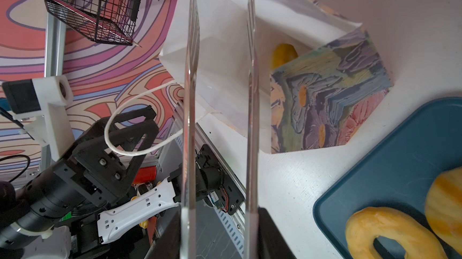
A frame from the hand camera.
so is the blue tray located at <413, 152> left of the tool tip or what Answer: Nope
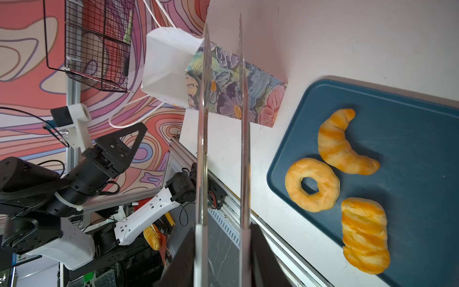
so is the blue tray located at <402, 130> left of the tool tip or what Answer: Nope
